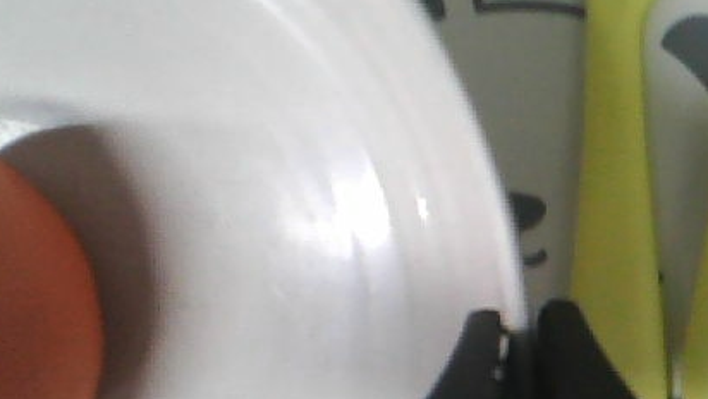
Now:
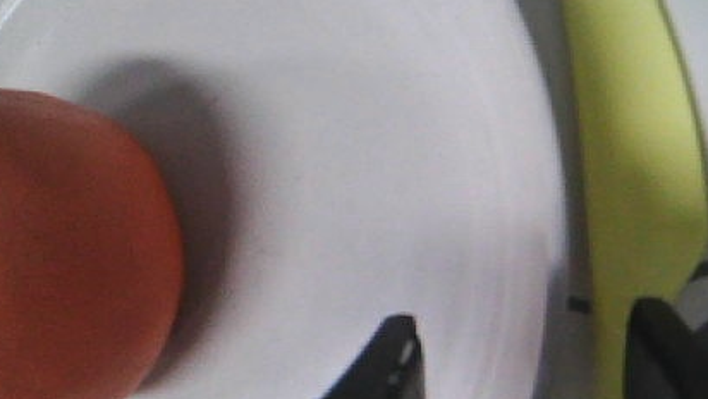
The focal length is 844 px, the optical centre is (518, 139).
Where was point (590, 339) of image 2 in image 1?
[582, 41]
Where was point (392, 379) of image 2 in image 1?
on the gripper
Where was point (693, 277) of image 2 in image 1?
out of view
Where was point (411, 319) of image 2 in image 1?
on the gripper
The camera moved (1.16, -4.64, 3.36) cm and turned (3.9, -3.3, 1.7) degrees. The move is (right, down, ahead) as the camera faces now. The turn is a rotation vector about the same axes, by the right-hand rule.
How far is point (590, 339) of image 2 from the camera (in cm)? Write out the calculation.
Same point in image 1: (582, 41)
Lens distortion: small
Corrected for the turn = (582, 41) rotated by (-3.9, 3.3, -1.7) degrees = (629, 96)
Disparity in y = 96 - 339 = -243 px
Pixels from centre = 96 - 139 = -43 px
Depth = (focal length * move down - pixels from centre * move ahead) / disparity = (844 * (-4.64) - (-43) * 3.36) / (-243) = (-3916.16 - (-144.48)) / (-243) = -3771.68 / (-243) = 15.5 cm
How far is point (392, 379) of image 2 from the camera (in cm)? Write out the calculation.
Same point in image 1: it moves with the camera, so can't triangulate
Estimated depth ~ 9.3 cm
